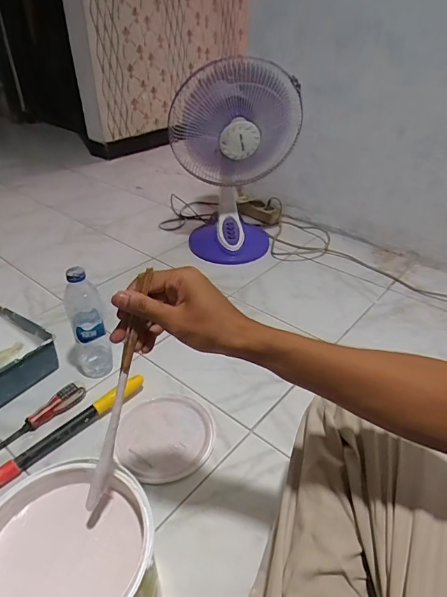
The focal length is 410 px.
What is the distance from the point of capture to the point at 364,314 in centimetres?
102.3

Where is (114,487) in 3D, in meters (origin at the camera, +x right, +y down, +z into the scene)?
(-0.129, 0.225, 0.493)

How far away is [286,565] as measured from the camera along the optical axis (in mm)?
461

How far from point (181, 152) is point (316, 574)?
0.995 m

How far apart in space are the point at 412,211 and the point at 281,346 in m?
1.009

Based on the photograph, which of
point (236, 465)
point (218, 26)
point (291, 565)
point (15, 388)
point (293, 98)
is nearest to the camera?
point (291, 565)

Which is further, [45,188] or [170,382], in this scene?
[45,188]

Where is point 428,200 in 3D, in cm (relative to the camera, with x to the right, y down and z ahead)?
(58.4, -27.9, 117.8)

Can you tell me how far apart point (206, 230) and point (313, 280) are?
1.363 feet

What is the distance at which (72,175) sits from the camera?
1.889 meters

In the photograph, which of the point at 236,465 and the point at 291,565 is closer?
the point at 291,565

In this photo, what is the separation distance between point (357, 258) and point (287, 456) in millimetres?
752

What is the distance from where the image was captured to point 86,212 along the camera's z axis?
62.89 inches

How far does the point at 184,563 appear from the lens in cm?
56.7

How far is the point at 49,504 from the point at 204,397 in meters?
0.378

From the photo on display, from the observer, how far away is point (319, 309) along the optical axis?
105.4cm

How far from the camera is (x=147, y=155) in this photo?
2122 millimetres

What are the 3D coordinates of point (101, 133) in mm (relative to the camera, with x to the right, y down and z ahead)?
(-618, -837, 2093)

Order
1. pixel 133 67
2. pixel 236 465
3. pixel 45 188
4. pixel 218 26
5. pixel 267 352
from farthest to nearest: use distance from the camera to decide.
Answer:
pixel 218 26 > pixel 133 67 > pixel 45 188 > pixel 236 465 > pixel 267 352

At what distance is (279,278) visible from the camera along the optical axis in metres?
1.144

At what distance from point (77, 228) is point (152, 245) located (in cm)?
30.8

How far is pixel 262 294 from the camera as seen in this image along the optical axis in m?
1.076

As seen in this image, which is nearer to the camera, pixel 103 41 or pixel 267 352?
pixel 267 352
